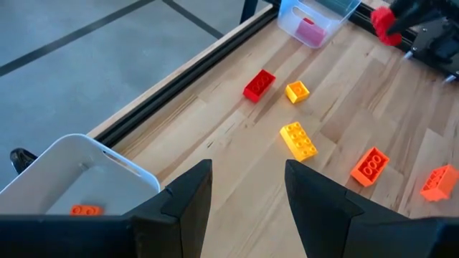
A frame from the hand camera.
If the robot finishes with the yellow-orange block at (x=303, y=150) and moves on to the orange brick at (x=80, y=210), is its sideways motion in the image to the left or right? Answer: left
If the orange brick at (x=80, y=210) were nudged slightly to the right from the camera's view, would the orange brick at (x=80, y=210) and the red block at (x=257, y=87) end up further apart or closer together? Answer: closer together
Which side edge of the image is the orange block at (x=367, y=170) not nearer to than the red block at (x=257, y=87), right or left? Answer: left
